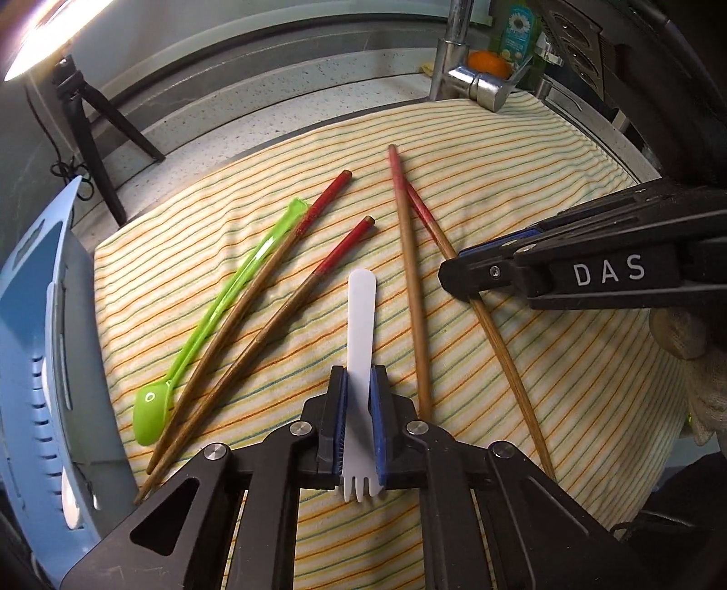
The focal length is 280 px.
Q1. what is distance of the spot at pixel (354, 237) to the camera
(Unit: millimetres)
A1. Its depth is about 148 mm.

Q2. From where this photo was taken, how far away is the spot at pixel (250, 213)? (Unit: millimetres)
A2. 162 mm or so.

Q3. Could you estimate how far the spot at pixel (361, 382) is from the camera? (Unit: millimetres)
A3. It's about 122 mm away.

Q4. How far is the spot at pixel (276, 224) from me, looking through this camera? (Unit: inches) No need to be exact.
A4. The camera is 6 in from the spot at pixel (276, 224).

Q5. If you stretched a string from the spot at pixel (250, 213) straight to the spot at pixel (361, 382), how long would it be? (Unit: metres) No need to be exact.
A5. ~0.12 m

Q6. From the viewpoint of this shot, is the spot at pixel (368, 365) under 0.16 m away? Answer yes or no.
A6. Yes.

